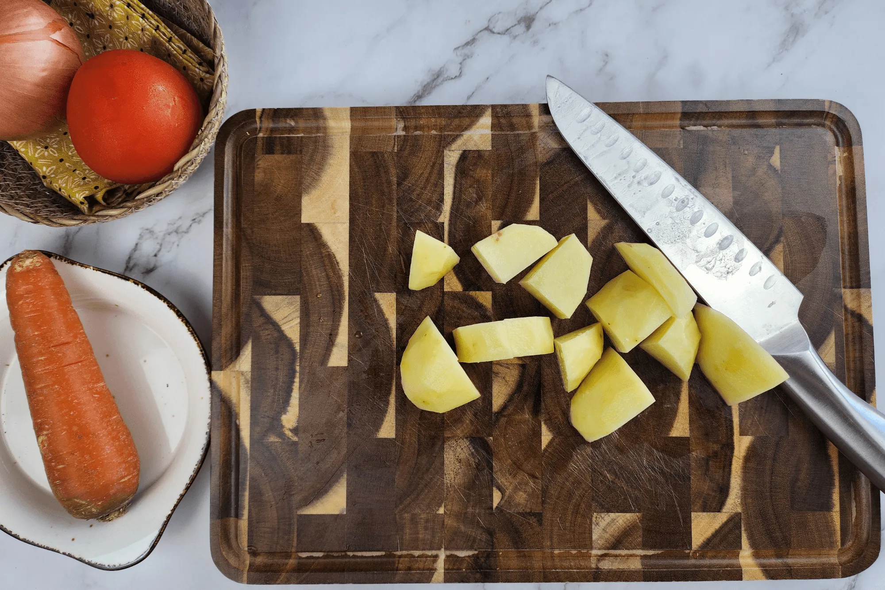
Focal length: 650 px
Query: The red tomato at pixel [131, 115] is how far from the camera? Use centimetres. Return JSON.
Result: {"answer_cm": 34.5}
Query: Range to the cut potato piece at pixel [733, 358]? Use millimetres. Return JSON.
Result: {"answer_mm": 382}
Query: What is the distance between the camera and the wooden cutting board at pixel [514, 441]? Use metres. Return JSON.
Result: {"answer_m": 0.405}
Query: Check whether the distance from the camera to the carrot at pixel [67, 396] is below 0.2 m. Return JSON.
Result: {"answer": false}
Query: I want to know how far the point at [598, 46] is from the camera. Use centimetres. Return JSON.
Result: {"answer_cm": 44.6}
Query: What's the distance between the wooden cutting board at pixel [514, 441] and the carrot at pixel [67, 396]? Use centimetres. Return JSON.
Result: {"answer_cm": 27.6}
